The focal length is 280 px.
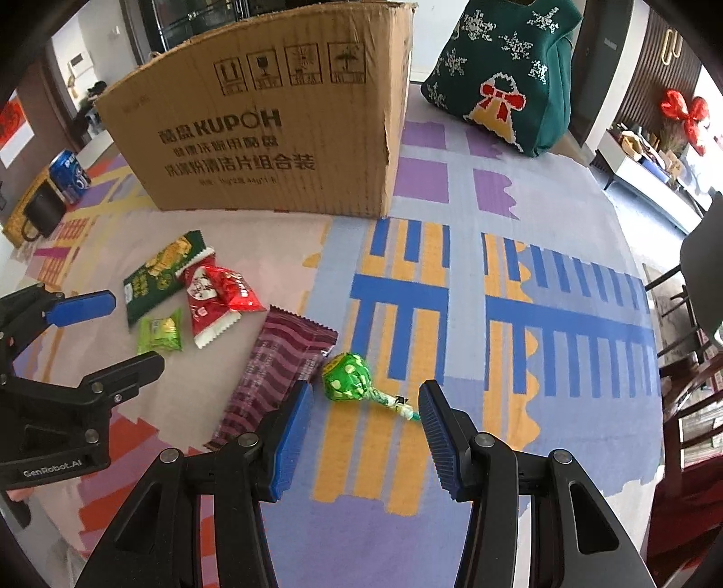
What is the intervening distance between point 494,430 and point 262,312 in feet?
0.51

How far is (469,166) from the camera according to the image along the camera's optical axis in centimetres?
22.8

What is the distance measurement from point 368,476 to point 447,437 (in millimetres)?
70

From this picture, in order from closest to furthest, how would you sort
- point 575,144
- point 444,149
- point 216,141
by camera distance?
point 216,141, point 444,149, point 575,144

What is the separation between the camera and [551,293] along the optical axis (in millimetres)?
170

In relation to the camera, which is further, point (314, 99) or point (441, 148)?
point (441, 148)

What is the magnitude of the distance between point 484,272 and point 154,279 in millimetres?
243

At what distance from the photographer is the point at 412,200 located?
0.21 meters

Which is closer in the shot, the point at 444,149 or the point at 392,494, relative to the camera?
the point at 392,494

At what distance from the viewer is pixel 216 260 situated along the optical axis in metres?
0.19

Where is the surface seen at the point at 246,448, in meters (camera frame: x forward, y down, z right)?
(0.071, 0.041, -0.036)

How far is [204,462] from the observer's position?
67mm

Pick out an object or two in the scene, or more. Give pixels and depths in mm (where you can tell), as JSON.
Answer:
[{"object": "green lollipop", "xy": [348, 376], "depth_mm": 128}, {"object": "green knitted bag", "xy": [502, 68]}, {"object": "blue can", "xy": [68, 174]}]

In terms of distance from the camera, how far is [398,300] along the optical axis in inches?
6.66

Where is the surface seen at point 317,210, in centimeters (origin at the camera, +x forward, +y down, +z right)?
(19.6, -7.5, -3.6)

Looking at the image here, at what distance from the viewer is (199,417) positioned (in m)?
0.14

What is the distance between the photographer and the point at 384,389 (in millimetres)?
147

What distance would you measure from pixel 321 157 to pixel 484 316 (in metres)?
0.14
